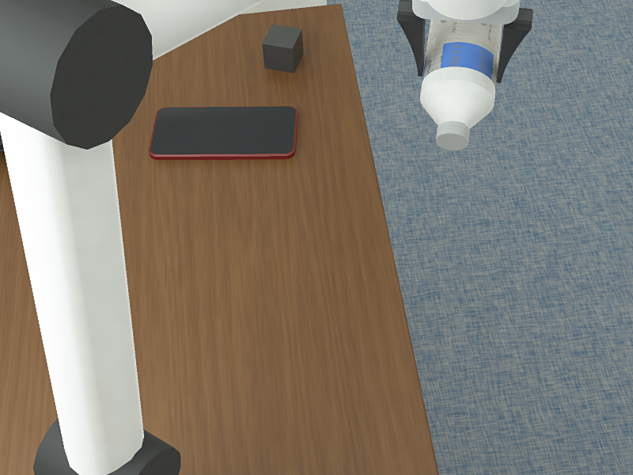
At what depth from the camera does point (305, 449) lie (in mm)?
804

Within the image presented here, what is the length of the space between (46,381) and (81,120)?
1.629ft

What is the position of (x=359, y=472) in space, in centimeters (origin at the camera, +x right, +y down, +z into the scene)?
(3.5, 18.9, 78.9)

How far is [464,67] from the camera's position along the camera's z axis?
89.5cm

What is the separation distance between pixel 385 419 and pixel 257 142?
344 millimetres

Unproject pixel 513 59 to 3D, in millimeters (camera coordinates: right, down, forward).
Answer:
(446, -403, 2215)

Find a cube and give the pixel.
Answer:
[282, 48]

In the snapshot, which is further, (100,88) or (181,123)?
(181,123)

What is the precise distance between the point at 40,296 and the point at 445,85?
0.499 metres

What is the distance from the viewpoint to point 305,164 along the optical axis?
1.008 m

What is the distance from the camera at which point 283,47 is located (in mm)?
1072

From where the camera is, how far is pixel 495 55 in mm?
921

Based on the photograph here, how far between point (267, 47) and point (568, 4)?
4.773 feet

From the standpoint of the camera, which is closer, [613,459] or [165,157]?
[165,157]

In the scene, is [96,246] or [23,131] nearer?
[23,131]

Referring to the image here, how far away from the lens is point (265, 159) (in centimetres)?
101.2

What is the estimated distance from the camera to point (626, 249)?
6.100 feet

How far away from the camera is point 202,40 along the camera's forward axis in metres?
1.140
